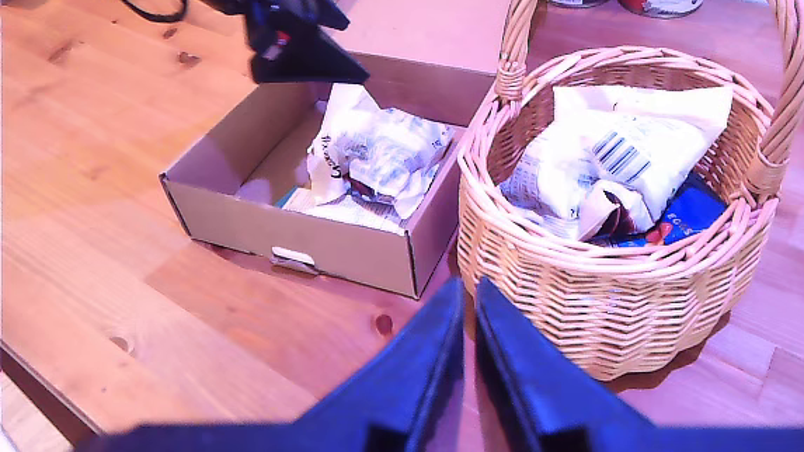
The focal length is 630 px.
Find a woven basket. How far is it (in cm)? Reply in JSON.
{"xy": [619, 308], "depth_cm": 33.3}
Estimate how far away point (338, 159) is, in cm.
51.4
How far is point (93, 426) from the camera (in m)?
0.387
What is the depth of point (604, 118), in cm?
40.3
